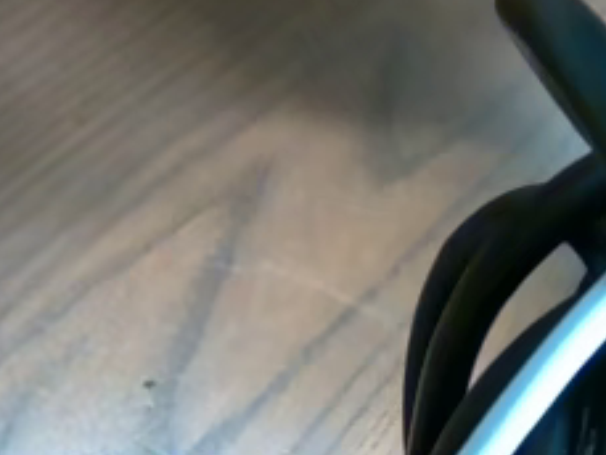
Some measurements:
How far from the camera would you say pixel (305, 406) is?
Close to 312 millimeters.
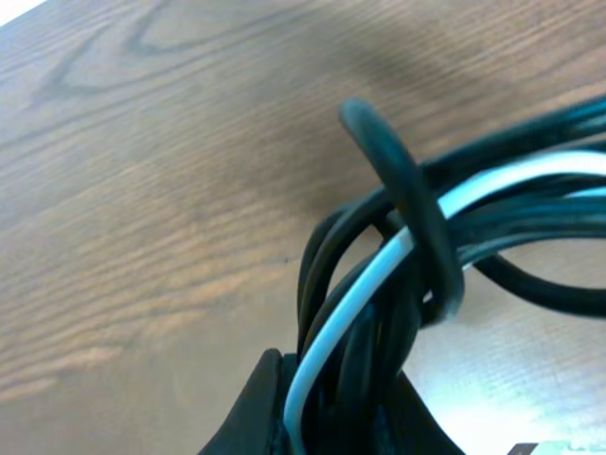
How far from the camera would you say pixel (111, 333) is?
Close to 333 millimeters.
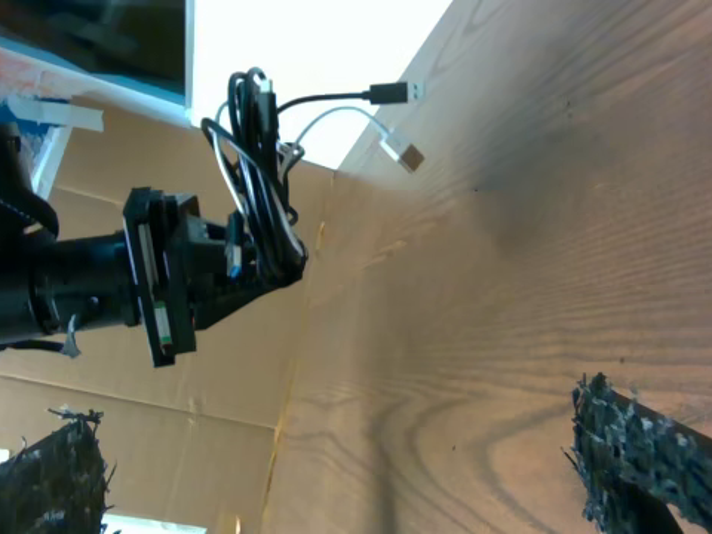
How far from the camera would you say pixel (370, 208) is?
Close to 778 millimeters.
